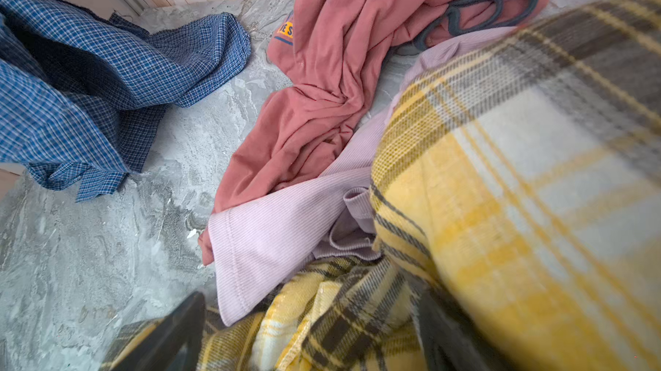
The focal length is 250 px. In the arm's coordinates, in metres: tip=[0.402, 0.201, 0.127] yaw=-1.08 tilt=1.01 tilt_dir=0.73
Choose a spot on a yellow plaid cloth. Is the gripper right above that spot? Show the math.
Yellow plaid cloth: at (527, 173)
Spot straight below the gripper: (333, 305)
Offset right in the picture ≈ 0.073 m
Offset up in the picture ≈ 0.028 m
Picture right, in the arm's axes = (cos(yaw), sin(yaw)) = (cos(-1.08), sin(-1.08)) = (0.471, -0.882)
Picture up, in the arm's axes = (-sin(yaw), cos(yaw)) = (0.882, 0.471)
Move = offset right * picture right + offset up * picture up = 0.073 * (0.471, -0.882) + 0.028 * (0.882, 0.471) = (0.059, -0.051) m
Goal = tip + move = (0.402, 0.201) + (0.059, -0.051) = (0.461, 0.150) m
Distance to move = sqrt(0.059^2 + (-0.051)^2) = 0.078 m
Lined up (within 0.02 m)? 0.078 >= 0.02, so no
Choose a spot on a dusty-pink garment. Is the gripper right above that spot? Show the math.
Dusty-pink garment: at (268, 235)
Spot straight below the gripper: (333, 305)
Offset right in the picture ≈ -0.050 m
Offset up in the picture ≈ 0.040 m
Picture right, in the arm's axes = (cos(yaw), sin(yaw)) = (cos(-1.08), sin(-1.08)) = (0.471, -0.882)
Picture up, in the arm's axes = (-sin(yaw), cos(yaw)) = (0.882, 0.471)
Move = offset right * picture right + offset up * picture up = -0.050 * (0.471, -0.882) + 0.040 * (0.882, 0.471) = (0.012, 0.063) m
Goal = tip + move = (0.402, 0.201) + (0.012, 0.063) = (0.414, 0.264) m
Distance to move = sqrt(0.012^2 + 0.063^2) = 0.064 m
Lined up (within 0.02 m)? 0.064 >= 0.02, so no
